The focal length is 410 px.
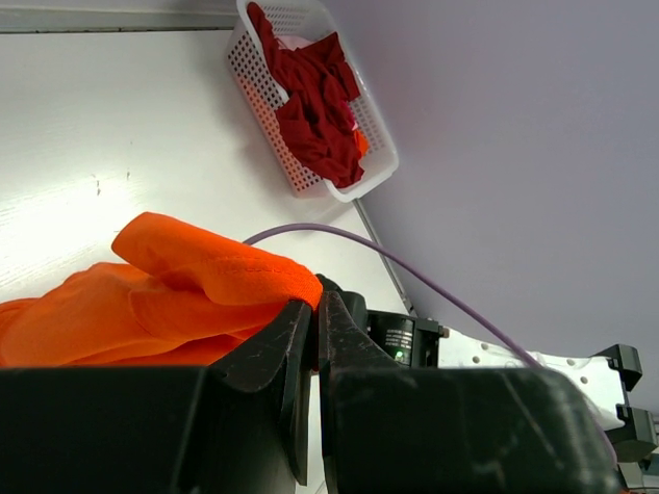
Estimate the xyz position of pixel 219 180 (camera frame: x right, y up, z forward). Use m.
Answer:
(-0.165, 0.100, 0.612)

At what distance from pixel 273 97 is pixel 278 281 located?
54.1cm

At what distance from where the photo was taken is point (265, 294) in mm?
157

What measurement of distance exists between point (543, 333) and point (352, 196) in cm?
49.3

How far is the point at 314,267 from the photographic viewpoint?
0.717m

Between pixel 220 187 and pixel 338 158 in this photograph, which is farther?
pixel 338 158

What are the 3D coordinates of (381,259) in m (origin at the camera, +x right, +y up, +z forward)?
(0.112, -0.027, 0.874)

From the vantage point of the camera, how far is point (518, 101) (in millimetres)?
677

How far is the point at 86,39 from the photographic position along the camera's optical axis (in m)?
0.519

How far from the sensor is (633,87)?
0.589m

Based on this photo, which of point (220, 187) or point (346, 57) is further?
point (346, 57)

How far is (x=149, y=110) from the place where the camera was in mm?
557

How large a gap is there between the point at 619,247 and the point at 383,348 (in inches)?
21.05

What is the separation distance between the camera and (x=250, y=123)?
0.691 meters

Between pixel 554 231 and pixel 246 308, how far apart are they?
2.342 ft

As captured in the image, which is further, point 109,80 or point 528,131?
point 528,131

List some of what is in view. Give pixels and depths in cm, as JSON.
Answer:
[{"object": "shirt", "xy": [195, 279], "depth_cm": 17.9}, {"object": "basket", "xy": [377, 154], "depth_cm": 83.1}, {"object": "red shirts", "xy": [314, 107], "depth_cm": 63.0}]

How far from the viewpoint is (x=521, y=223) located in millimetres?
753
